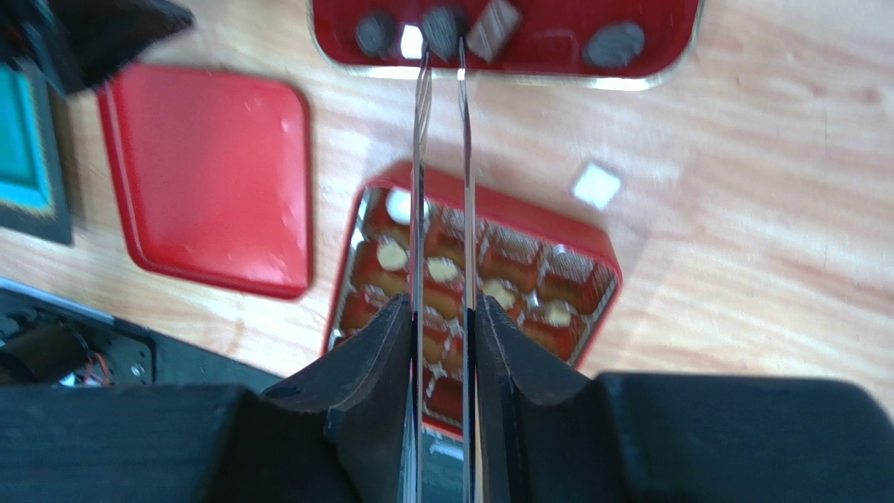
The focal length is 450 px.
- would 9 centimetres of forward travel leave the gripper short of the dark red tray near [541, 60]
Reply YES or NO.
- YES
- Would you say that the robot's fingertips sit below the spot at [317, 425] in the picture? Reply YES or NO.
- NO
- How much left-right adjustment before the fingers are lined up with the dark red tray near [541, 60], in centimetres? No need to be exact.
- 7 centimetres to the right
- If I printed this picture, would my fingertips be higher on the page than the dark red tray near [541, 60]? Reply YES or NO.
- NO
